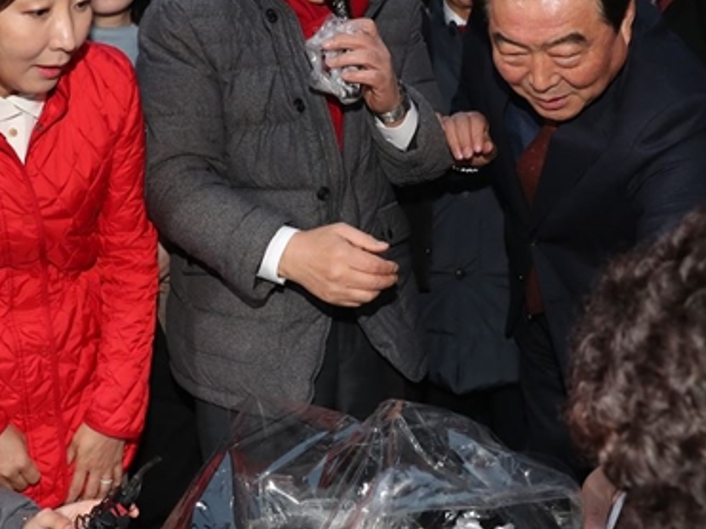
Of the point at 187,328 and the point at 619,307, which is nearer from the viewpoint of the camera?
the point at 619,307

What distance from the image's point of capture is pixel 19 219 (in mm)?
2494

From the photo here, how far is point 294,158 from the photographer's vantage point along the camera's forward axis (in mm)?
2653

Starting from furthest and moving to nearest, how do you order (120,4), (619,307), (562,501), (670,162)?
(120,4)
(670,162)
(562,501)
(619,307)

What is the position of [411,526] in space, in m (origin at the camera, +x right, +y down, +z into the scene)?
(0.09, 0.39, 1.80)

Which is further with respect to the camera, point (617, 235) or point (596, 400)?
point (617, 235)

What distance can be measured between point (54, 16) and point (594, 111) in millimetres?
1169

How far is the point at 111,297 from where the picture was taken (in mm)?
2744

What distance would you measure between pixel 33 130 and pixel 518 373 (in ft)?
4.62

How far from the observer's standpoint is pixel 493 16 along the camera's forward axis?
8.18 feet

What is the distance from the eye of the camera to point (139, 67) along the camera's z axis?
2742 millimetres

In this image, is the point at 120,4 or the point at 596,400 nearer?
the point at 596,400

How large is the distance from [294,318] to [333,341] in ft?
0.42

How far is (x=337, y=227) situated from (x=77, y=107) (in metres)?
0.65

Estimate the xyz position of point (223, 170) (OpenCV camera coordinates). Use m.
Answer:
(-0.29, -0.22, 2.68)

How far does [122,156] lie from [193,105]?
0.64ft

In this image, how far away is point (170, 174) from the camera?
2636 millimetres

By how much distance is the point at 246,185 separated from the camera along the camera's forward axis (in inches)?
105

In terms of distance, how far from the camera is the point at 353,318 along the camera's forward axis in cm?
279

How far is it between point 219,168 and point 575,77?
2.69 feet

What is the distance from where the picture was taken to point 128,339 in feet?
8.95

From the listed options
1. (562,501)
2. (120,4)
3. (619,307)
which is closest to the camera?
(619,307)

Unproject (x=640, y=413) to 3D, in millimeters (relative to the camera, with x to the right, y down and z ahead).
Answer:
(281, 146, 1158)
